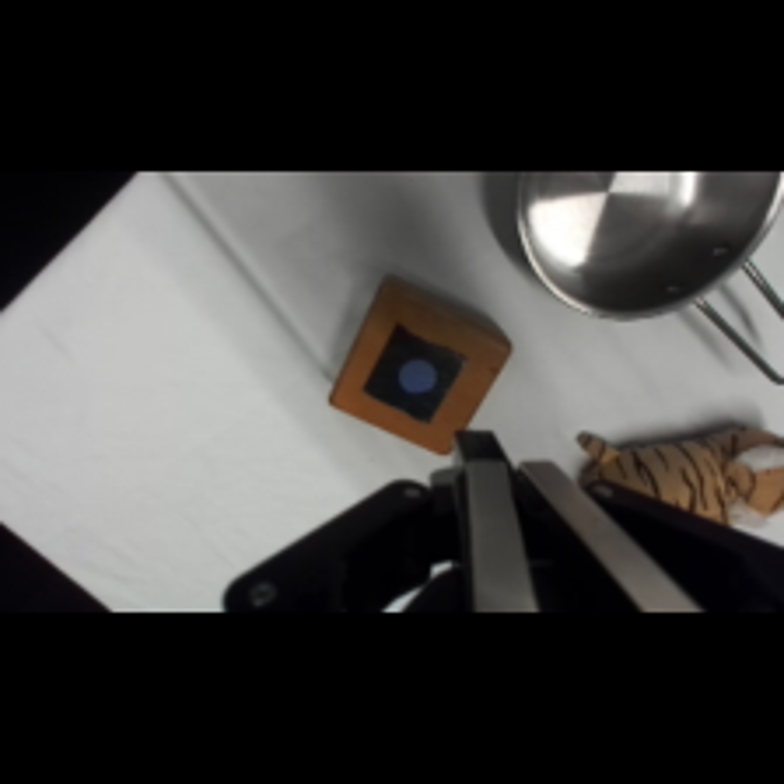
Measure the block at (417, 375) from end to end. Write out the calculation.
Actual span ≈ 9.2 cm
Opposite edges: (389, 433), (453, 305)
Span in the image = √((453 - 389)² + (433 - 305)²) = 143 px
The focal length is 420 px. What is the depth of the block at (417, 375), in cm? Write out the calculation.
Distance = focal length · actual span / span in the image = 420 · 9.2 / 143 = 27.0 cm
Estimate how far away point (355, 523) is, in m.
0.098
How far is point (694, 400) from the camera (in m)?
0.300
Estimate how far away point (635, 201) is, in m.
0.256
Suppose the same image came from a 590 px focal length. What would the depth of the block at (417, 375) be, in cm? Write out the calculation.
Distance = focal length · actual span / span in the image = 590 · 9.2 / 143 = 38.0 cm
